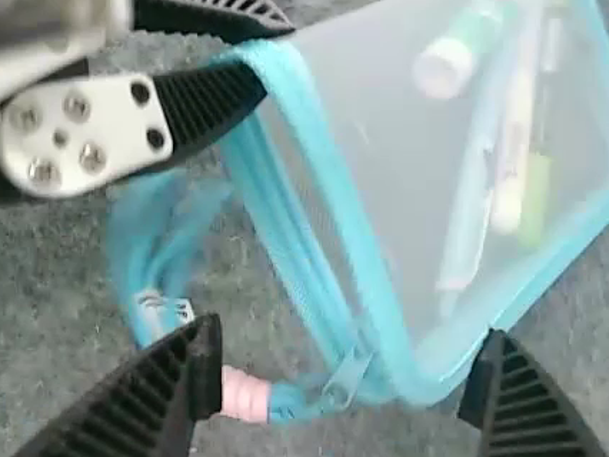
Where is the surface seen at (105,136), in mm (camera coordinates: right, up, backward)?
(-44, 20, -141)

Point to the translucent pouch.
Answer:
(382, 180)

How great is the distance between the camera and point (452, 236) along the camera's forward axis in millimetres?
277

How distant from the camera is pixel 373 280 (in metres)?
0.206

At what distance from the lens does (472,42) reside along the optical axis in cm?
28.6

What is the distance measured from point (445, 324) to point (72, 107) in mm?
185

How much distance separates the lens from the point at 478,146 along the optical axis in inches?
11.31

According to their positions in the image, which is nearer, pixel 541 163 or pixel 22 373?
pixel 22 373

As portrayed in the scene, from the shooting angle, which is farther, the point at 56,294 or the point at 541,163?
the point at 541,163

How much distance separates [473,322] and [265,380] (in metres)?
0.092

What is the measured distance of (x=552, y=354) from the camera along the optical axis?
296 millimetres

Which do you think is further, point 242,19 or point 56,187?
point 242,19

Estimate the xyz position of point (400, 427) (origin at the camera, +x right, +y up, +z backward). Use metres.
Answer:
(0.041, -0.086, -0.278)

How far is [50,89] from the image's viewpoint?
130 mm

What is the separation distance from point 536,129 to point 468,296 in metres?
0.086

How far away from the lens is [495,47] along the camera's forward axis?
29.3 cm

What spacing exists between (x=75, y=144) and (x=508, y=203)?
211mm

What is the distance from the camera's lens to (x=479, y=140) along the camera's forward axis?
288 mm
